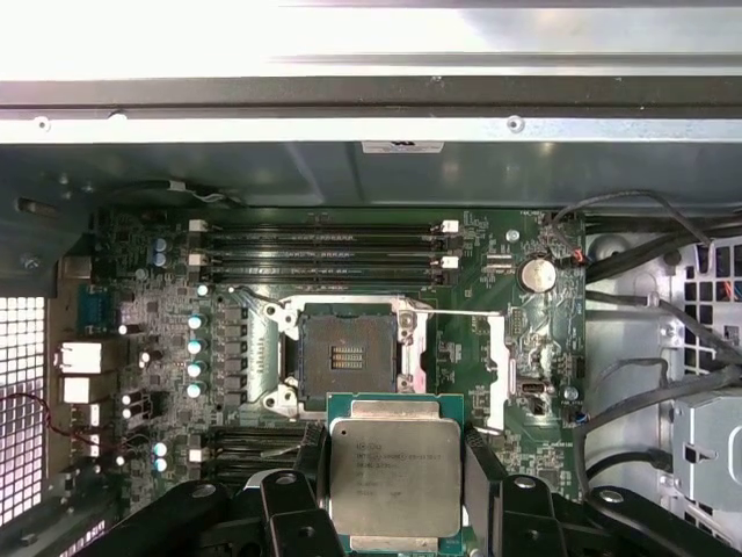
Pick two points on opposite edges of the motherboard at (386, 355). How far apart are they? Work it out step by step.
True span: about 28.6 cm
Edge pixels: (120, 360), (584, 353)
Span in pixels = sqrt((584 - 120)^2 + (360 - 353)^2) = 464 px
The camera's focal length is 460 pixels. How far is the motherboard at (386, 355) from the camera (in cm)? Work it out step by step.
Distance = focal length * true span / span in pixels = 460 * 28.6 / 464 = 28.4 cm
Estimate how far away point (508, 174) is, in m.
0.21
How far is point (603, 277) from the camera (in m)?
0.29
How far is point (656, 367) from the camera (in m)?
0.29
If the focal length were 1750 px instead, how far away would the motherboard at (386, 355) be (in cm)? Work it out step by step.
Distance = focal length * true span / span in pixels = 1750 * 28.6 / 464 = 107.9 cm
